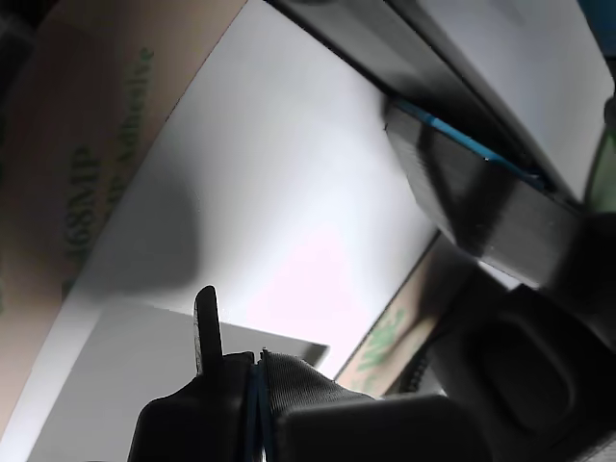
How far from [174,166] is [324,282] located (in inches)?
2.46

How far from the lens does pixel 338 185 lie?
15.7 centimetres

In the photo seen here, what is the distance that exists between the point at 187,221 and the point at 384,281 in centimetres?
7.6

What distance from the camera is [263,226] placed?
0.15m

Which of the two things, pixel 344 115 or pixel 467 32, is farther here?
pixel 467 32

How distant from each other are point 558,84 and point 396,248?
0.955ft

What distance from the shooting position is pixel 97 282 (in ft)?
0.41

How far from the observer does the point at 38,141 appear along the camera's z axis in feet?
0.33

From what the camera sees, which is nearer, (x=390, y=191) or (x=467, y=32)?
(x=390, y=191)

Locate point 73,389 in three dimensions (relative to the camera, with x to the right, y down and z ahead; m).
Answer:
(-0.055, 0.032, 0.136)

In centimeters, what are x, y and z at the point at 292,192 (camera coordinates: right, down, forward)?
(-0.6, -1.2, 14.8)

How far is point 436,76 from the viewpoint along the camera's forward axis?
132 millimetres

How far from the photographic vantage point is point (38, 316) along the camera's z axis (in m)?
0.12

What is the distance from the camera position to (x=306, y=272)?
16.6 cm

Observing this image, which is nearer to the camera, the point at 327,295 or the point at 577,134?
the point at 327,295

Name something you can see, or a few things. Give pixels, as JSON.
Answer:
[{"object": "film", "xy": [72, 164]}]

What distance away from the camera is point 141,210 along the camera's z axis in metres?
0.12

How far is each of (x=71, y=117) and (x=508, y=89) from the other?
327 mm
